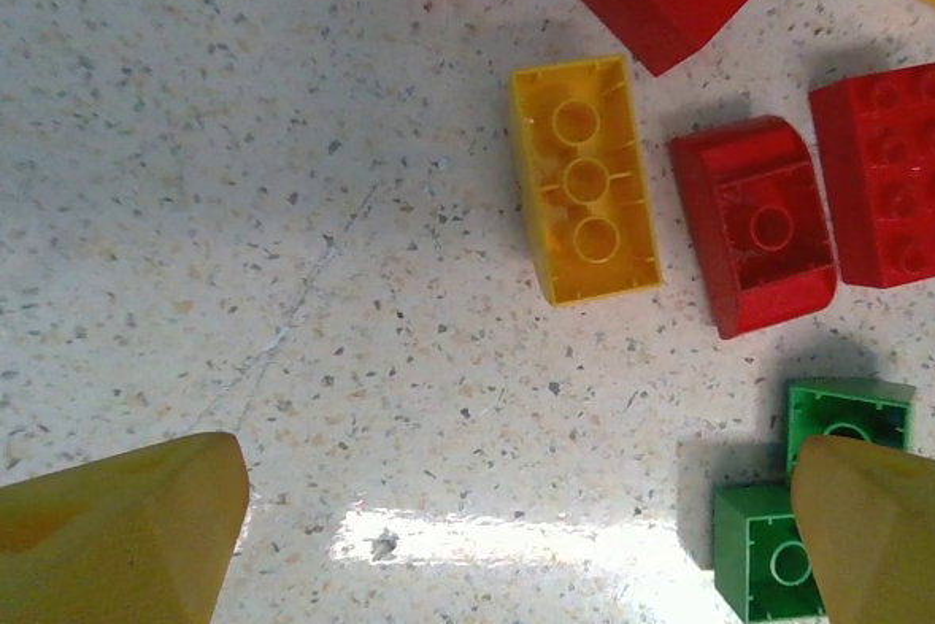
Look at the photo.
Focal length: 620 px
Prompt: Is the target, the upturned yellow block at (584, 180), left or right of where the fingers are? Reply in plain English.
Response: With the gripper as reference, the upturned yellow block at (584, 180) sits to the right.

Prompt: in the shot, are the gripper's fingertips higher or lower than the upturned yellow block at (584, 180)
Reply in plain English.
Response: The gripper's fingertips are lower in the shot.

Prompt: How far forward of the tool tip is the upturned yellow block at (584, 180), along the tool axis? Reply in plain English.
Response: The approach-axis offset between the TCP and the upturned yellow block at (584, 180) is 9.1 centimeters.

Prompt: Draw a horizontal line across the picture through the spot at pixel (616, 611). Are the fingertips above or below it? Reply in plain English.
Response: In the picture, the fingertips are above the spot at pixel (616, 611).

